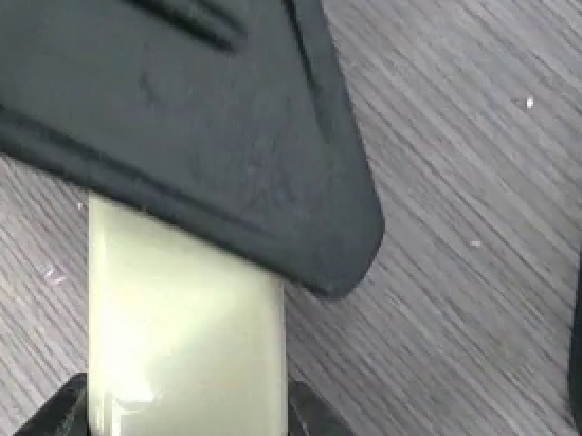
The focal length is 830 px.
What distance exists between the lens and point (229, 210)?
0.352 ft

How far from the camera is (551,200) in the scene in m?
0.190

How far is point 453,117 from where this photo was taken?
0.196m

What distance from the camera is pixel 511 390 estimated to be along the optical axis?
6.96 inches

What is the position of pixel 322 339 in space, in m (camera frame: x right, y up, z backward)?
(0.007, -0.026, -0.180)

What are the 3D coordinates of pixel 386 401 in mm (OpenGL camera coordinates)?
(20, -39, -176)

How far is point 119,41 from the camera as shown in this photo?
9.8cm

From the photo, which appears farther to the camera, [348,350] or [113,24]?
[348,350]

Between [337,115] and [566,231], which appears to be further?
[566,231]

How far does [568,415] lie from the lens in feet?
0.575

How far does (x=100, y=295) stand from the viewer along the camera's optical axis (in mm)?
115

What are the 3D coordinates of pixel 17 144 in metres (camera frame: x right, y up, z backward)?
(-0.030, 0.008, -0.090)

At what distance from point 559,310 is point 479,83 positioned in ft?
0.178

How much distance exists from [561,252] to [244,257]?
9.9cm

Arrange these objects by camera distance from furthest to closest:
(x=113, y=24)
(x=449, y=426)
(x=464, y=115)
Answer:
(x=464, y=115), (x=449, y=426), (x=113, y=24)

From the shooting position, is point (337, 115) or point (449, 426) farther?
point (449, 426)

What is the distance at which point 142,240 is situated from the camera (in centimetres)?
11.8

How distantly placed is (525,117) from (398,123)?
0.028 metres

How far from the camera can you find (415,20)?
20.3 cm

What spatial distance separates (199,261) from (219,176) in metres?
0.017

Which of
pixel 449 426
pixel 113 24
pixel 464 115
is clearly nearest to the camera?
pixel 113 24

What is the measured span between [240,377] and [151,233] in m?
0.024
